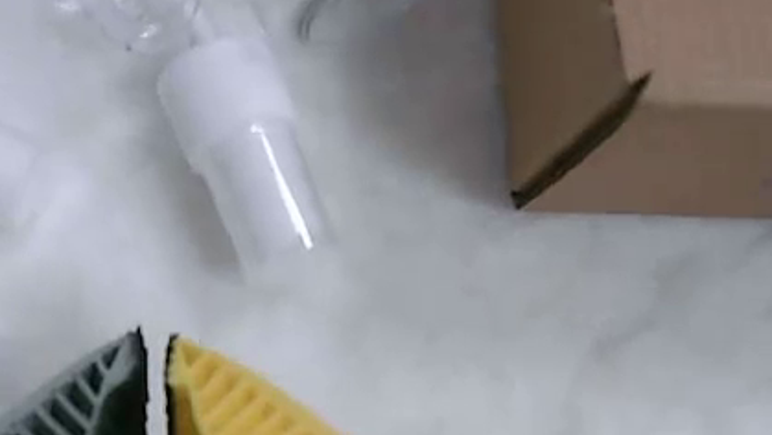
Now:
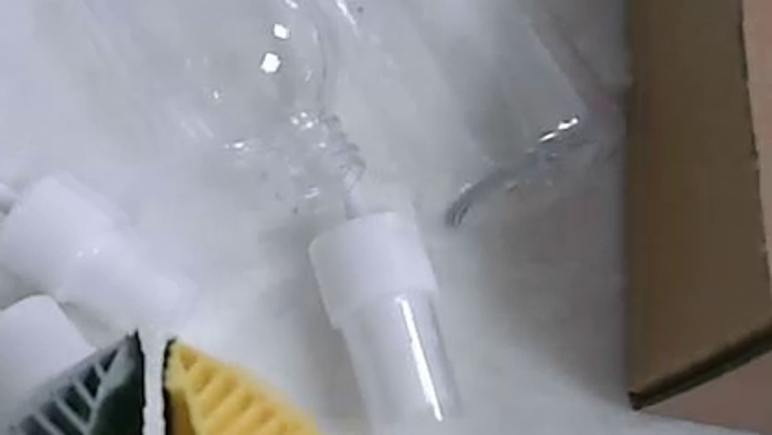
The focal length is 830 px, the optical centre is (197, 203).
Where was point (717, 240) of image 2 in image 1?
[565, 12]
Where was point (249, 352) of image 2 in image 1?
[104, 211]
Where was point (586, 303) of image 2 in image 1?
[452, 106]
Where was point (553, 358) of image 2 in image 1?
[421, 168]
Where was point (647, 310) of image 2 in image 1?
[511, 103]
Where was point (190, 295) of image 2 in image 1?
[29, 159]
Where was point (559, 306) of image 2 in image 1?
[424, 114]
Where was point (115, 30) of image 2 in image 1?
out of view
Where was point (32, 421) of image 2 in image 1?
on the gripper
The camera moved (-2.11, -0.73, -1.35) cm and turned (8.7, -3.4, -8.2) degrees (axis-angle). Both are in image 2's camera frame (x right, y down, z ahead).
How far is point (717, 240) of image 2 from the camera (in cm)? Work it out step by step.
Same point in image 1: (565, 12)
Lens distortion: small
Corrected for the turn = (565, 12) rotated by (-8.7, 3.4, 8.2) degrees = (633, 195)
Disparity in x = 633 − 717 = -84 px
Pixels from centre = 633 − 197 = 436 px
Depth = (focal length × move right − pixels from centre × move ahead) / disparity = (830 × (-2.11) − 436 × (-1.35)) / (-84) = (-1751.3 − (-588.6)) / (-84) = -1162.7 / (-84) = 13.8 cm
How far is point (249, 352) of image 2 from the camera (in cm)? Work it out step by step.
Same point in image 1: (104, 211)
Lens distortion: small
Corrected for the turn = (104, 211) rotated by (-8.7, 3.4, 8.2) degrees = (143, 327)
Disparity in x = 143 − 249 = -106 px
Pixels from centre = 143 − 197 = -54 px
Depth = (focal length × move right − pixels from centre × move ahead) / disparity = (830 × (-2.11) − (-54) × (-1.35)) / (-106) = (-1751.3 − 72.9) / (-106) = -1824.2 / (-106) = 17.2 cm
